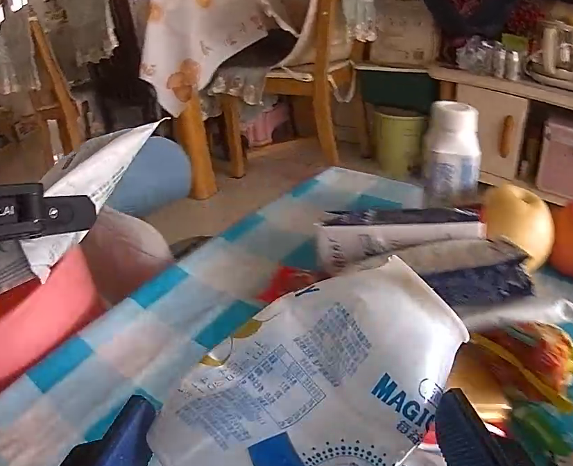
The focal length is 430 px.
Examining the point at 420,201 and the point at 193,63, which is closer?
the point at 420,201

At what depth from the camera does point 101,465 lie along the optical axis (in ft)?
0.246

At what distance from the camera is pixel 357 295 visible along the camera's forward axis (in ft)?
0.390

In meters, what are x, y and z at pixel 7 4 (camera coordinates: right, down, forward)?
(-2.619, -2.266, 2.964)

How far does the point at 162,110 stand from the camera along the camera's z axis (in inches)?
57.22

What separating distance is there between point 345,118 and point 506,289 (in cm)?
164.1

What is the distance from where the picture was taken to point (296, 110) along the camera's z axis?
2.013m

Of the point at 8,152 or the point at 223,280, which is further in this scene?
the point at 8,152

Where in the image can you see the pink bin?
(10, 312)

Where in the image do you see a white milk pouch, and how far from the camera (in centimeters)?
(309, 388), 10.7 centimeters

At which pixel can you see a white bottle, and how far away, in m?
[451, 145], 0.349 m

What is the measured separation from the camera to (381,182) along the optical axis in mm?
533

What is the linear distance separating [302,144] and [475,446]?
1940 mm

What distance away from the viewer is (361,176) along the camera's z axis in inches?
21.65

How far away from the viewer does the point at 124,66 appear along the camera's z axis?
1.373 meters

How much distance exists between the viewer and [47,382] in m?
0.278

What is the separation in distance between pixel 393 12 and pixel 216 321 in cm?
149.0

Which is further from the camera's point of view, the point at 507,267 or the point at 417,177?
the point at 417,177

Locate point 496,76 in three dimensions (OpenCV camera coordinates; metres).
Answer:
(0.654, -0.513, 1.169)

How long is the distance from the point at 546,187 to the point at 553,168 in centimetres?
7.5
